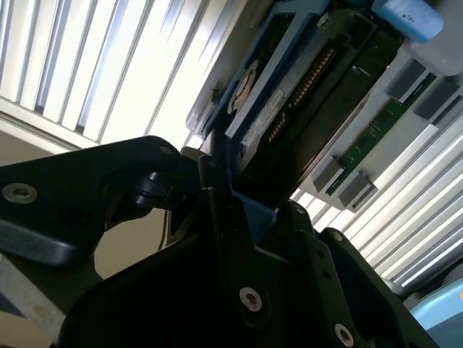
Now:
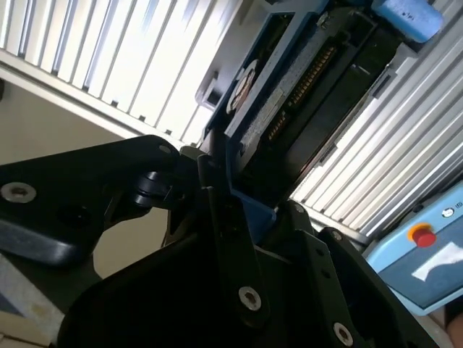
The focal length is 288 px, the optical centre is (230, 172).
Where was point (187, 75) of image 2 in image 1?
[175, 94]
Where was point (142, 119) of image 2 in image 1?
hidden
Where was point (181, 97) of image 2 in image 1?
[167, 122]
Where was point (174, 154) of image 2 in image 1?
on the gripper
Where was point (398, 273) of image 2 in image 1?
[443, 334]
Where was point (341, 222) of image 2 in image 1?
hidden
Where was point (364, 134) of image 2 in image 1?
[410, 169]
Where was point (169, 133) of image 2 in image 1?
hidden
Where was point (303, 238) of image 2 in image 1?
on the gripper
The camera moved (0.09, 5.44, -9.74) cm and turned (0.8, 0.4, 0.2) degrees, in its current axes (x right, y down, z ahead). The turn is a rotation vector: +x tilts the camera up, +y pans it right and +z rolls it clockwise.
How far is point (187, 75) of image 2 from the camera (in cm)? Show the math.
Same point in image 1: (175, 94)
Lens distortion: small
With the camera's turn undone = (175, 94) rotated by (-0.8, -0.4, -0.2) degrees = (173, 98)
Disparity in y = 98 - 75 = 23 px
Pixels from centre = 98 - 172 = -74 px
Depth = (focal length × move down - pixels from centre × move ahead) / disparity = (288 × 5.44 - (-74) × (-9.74)) / 23 = (1566.72 - 720.76) / 23 = 845.96 / 23 = 36.8 cm
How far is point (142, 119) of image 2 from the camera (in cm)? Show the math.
Same point in image 1: hidden, so can't triangulate
Depth by eye ≈ 39.8 cm
